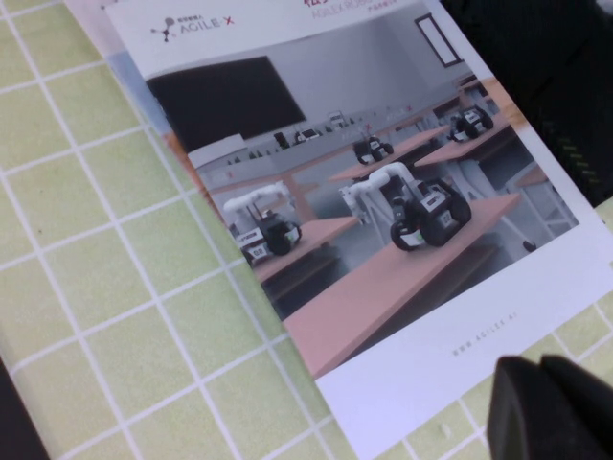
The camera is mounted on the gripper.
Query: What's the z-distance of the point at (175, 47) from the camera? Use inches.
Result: 13.8
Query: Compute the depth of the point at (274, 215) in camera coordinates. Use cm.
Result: 31.9
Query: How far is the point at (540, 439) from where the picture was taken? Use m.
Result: 0.083
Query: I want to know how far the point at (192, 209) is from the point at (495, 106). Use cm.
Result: 21.7
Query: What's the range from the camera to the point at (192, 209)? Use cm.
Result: 32.2
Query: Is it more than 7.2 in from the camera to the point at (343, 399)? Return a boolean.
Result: True
